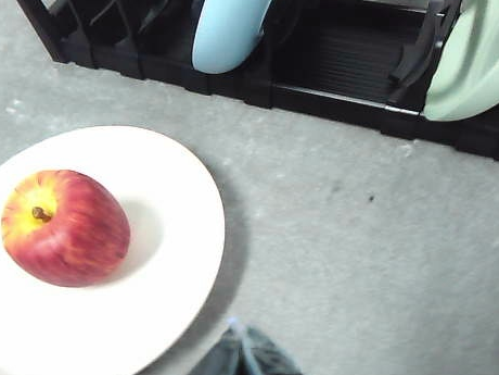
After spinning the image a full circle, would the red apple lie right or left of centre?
Left
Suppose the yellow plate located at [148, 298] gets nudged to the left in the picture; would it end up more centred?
No
